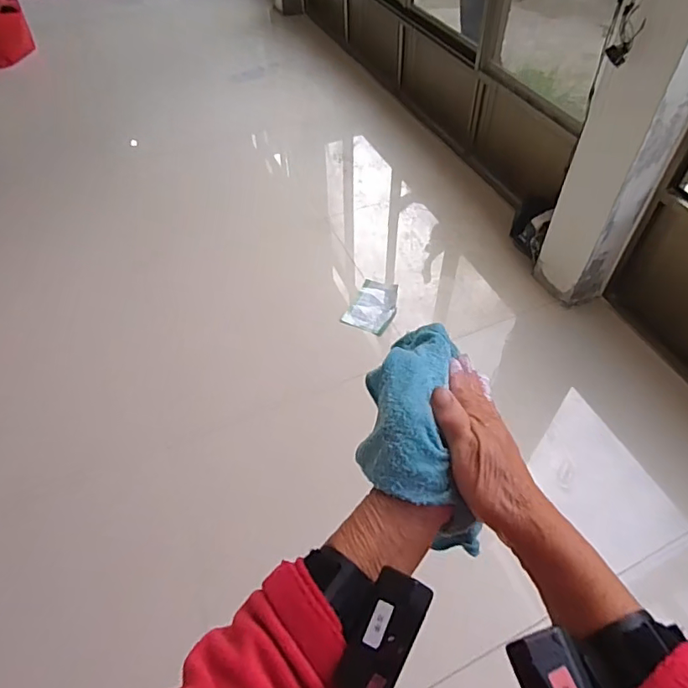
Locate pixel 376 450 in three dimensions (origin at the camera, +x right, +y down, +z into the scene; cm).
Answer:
(2.7, 8.0, 39.2)

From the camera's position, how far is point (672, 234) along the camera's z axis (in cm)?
155.2

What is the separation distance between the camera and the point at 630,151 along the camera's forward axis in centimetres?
133.2

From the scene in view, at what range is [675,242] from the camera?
5.106 feet

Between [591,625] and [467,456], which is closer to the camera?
[591,625]

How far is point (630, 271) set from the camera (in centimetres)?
176.9

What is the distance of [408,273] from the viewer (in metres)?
1.980

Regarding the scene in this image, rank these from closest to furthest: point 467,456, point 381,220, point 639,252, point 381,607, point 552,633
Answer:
point 552,633 < point 381,607 < point 467,456 < point 639,252 < point 381,220

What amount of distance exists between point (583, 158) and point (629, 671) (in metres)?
1.565

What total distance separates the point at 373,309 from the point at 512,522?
153.9 cm

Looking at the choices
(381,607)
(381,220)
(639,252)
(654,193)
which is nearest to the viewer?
(381,607)

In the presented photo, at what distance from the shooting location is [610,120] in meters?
1.353

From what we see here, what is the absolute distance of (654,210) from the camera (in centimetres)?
152.9

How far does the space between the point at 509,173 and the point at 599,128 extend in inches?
39.07

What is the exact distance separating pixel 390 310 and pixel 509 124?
1.143 meters

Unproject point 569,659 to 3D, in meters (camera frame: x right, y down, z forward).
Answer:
(0.125, 0.172, 0.284)

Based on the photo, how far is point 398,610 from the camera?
0.314 meters

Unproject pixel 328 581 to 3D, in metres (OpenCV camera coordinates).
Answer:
(-0.008, 0.154, 0.341)

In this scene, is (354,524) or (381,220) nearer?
(354,524)

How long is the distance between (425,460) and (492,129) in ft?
7.654

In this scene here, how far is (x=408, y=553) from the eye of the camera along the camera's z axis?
1.204ft

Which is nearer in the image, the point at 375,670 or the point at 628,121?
the point at 375,670

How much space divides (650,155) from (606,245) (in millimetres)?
345
